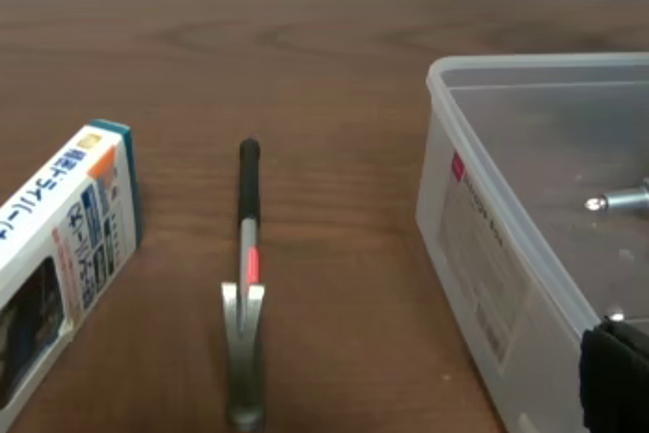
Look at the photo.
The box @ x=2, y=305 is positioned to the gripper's left.
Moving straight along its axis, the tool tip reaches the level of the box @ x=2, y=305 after 9.7cm.
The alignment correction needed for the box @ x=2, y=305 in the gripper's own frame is 10.0cm to the left and 7.6cm down.
